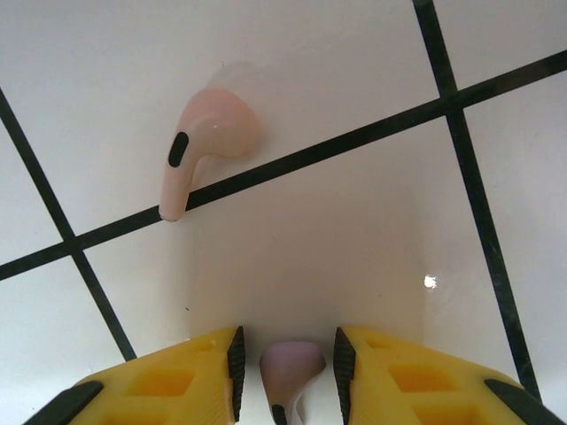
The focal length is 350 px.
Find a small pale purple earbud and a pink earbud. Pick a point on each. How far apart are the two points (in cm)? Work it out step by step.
Small pale purple earbud: pixel (292, 365), depth ~ 8.8 cm
Pink earbud: pixel (208, 142), depth ~ 7.4 cm
Difference in the image plane ~ 5.6 cm
Depth difference = 8.8 - 7.4 = 1.4 cm
Straight-line distance = sqrt(difference in the image plane**2 + depth difference**2) = sqrt(5.6**2 + 1.4**2) = 5.8 cm
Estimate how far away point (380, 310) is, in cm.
8.9
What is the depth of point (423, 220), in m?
0.083
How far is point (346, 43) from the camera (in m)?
0.076
